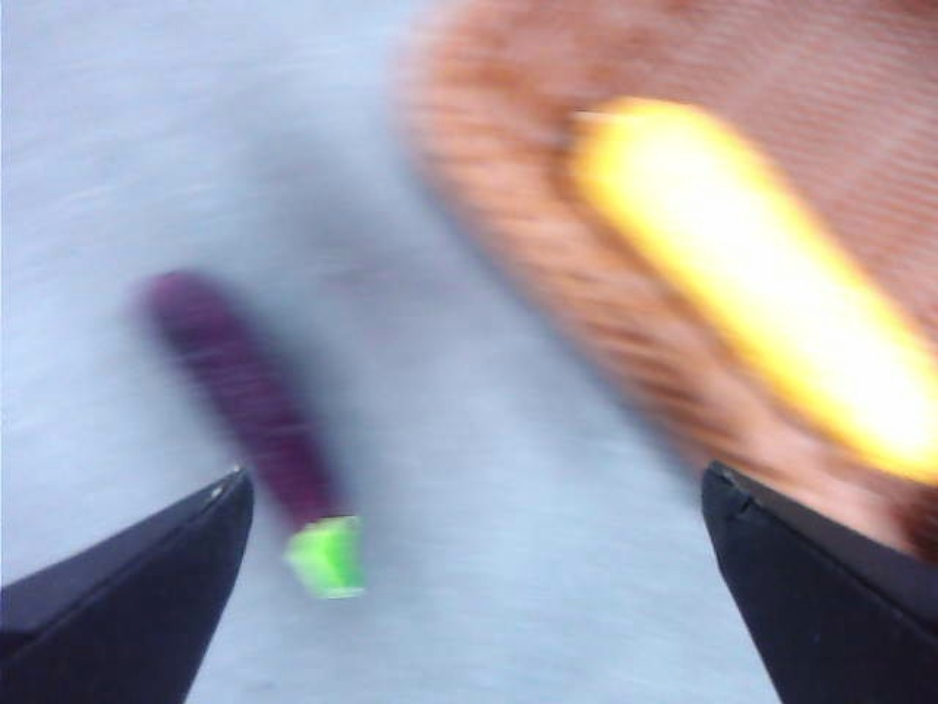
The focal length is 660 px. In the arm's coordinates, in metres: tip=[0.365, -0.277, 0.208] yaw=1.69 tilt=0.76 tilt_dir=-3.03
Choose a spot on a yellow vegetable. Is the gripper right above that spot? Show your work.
Yellow vegetable: pixel (749, 308)
Going straight down, the gripper lands at: (478, 573)
Offset right in the image ≈ 0.118 m
Offset up in the image ≈ 0.105 m
Image right, in the arm's axes = (cos(yaw), sin(yaw)) = (cos(1.69), sin(1.69)) = (-0.119, 0.993)
Image up, in the arm's axes = (-sin(yaw), cos(yaw)) = (-0.993, -0.119)
Move = offset right · image right + offset up · image up = 0.118 · (-0.119, 0.993) + 0.105 · (-0.993, -0.119) = (-0.118, 0.105) m
Goal = tip + move = (0.365, -0.277) + (-0.118, 0.105) = (0.247, -0.172) m
Distance to move = √((-0.118)² + 0.105²) = 0.158 m
Lined up (within 0.02 m)? 0.158 ≥ 0.02, so no
